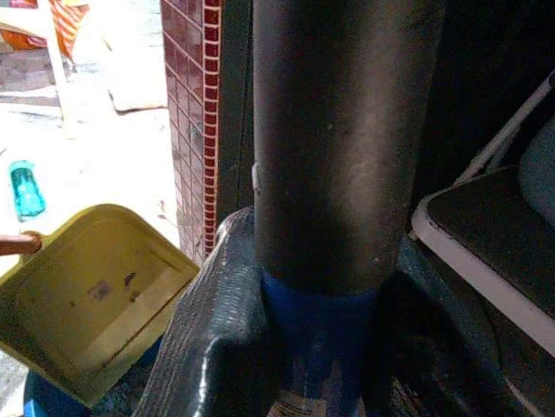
What's the depth to the yellow dustpan at (x=88, y=297) (mm)? 585
Camera-to-spot at (x=228, y=182) range (mm)? 607
Out of the spot at (x=83, y=384) and the spot at (x=179, y=170), which one is the farther away? spot at (x=179, y=170)
Checking: how far is the spot at (x=178, y=171) from the yellow dustpan at (x=88, y=297) (mm)? 276
What's the distance from my viewpoint to the spot at (x=178, y=171) (mm)? 728
which is deeper the spot at (x=236, y=108) or the spot at (x=172, y=261) spot at (x=172, y=261)
What's the depth of the spot at (x=190, y=8) in this frame (mm)? 434
Give an estimate of the distance between the spot at (x=172, y=261) and the spot at (x=190, y=8). In mm, please. 380
